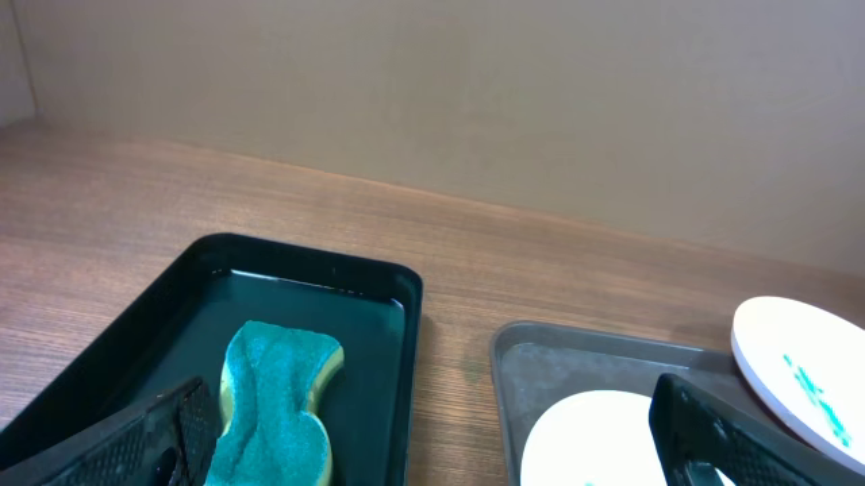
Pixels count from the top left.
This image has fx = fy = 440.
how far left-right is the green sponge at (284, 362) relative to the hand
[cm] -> Approximately 9.2cm left.
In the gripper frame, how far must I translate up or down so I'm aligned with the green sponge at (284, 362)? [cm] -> Go 11.3cm down.
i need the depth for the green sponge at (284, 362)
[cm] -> That's 27.1cm.
